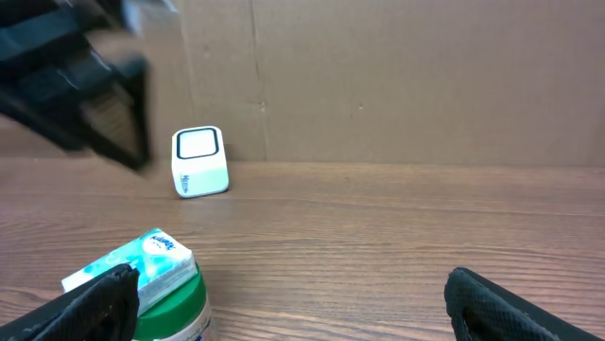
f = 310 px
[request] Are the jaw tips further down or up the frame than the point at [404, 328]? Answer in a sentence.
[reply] In the frame, the jaw tips appear further up.
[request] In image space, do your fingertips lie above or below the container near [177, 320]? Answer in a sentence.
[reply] In the 2D image, the fingertips are above the container near [177, 320].
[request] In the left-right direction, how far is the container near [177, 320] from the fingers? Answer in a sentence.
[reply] The sideways correction needed to align the end effector with the container near [177, 320] is 9.0 centimetres left.
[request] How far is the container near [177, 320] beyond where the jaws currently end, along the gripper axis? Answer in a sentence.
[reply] Looking down the gripper's axis, the fingertips are behind the container near [177, 320] by 8.3 centimetres.
